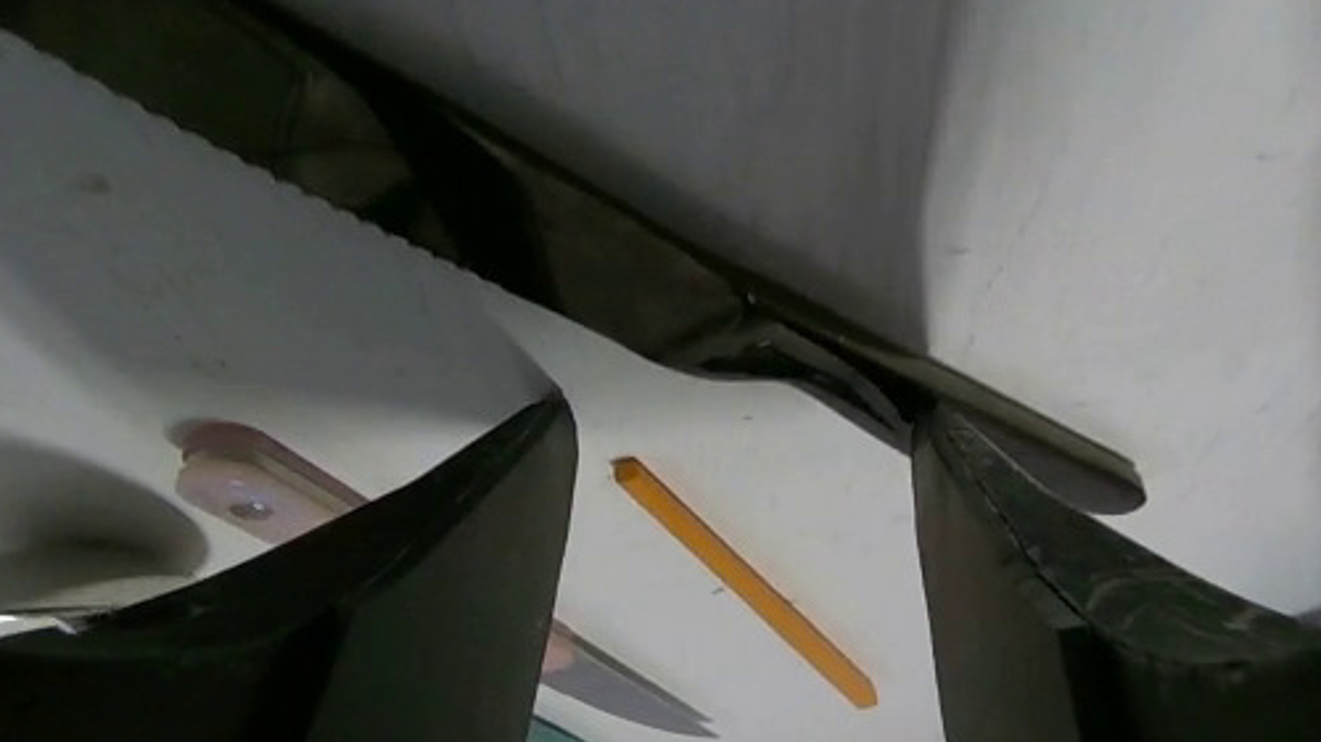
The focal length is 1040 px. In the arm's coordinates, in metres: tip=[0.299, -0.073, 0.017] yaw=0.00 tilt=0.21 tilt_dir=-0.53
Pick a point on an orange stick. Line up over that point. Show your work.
Orange stick: pixel (640, 481)
Where the gripper would land: (732, 396)
Gap right in the image ≈ -0.017 m
Gap up in the image ≈ -0.025 m
Image right, in the arm's axes = (cos(yaw), sin(yaw)) = (cos(0.00), sin(0.00)) = (1.000, 0.000)
Image up, in the arm's axes = (-sin(yaw), cos(yaw)) = (0.000, 1.000)
Move = gap right × image right + gap up × image up = -0.017 × (1.000, 0.000) + (-0.025) × (0.000, 1.000) = (-0.017, -0.025) m
Target = tip + move = (0.299, -0.073) + (-0.017, -0.025) = (0.282, -0.098) m
Distance to move = √((-0.017)² + (-0.025)²) = 0.030 m
Already lined up (within 0.02 m)? 0.030 ≥ 0.02, so no
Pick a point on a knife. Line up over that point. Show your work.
Knife: pixel (603, 685)
Where the gripper would land: (732, 396)
Gap right in the image ≈ -0.042 m
Gap up in the image ≈ -0.153 m
Image right, in the arm's axes = (cos(yaw), sin(yaw)) = (cos(0.00), sin(0.00)) = (1.000, 0.000)
Image up, in the arm's axes = (-sin(yaw), cos(yaw)) = (0.000, 1.000)
Move = gap right × image right + gap up × image up = -0.042 × (1.000, 0.000) + (-0.153) × (0.000, 1.000) = (-0.042, -0.153) m
Target = tip + move = (0.299, -0.073) + (-0.042, -0.153) = (0.257, -0.226) m
Distance to move = √((-0.042)² + (-0.153)²) = 0.159 m
Already lined up (within 0.02 m)? 0.159 ≥ 0.02, so no
